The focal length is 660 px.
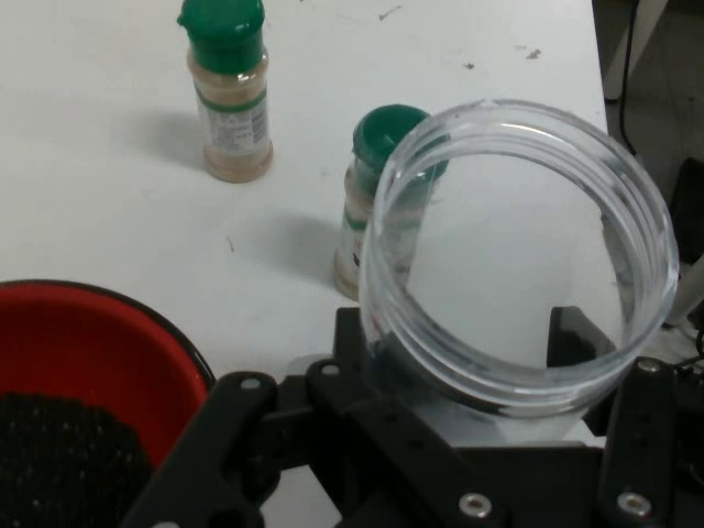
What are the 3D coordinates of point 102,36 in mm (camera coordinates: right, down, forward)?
(-158, -143, 425)

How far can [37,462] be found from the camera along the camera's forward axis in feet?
0.865

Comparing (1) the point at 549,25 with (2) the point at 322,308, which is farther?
(1) the point at 549,25

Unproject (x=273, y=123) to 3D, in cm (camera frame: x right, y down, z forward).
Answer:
(-4.8, -8.3, 39.7)

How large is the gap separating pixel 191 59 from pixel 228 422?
0.227 m

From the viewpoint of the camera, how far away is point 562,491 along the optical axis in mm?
107

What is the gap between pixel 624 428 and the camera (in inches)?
4.58

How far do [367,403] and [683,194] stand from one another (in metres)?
1.096

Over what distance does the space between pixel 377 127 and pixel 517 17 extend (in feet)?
0.852

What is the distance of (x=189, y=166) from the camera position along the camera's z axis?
37.5 centimetres

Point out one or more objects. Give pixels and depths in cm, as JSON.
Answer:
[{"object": "bowl", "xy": [77, 342], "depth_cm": 26.9}, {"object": "spice bottles", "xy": [228, 89], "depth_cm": 31.3}]

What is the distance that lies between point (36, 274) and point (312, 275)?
0.445 ft

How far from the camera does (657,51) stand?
4.258 feet

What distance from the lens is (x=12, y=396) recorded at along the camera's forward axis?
0.278 m

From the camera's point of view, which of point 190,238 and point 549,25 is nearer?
point 190,238

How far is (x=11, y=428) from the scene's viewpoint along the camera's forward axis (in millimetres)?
271

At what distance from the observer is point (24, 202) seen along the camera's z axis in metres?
0.353

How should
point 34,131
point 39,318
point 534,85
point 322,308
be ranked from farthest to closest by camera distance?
point 534,85, point 34,131, point 322,308, point 39,318
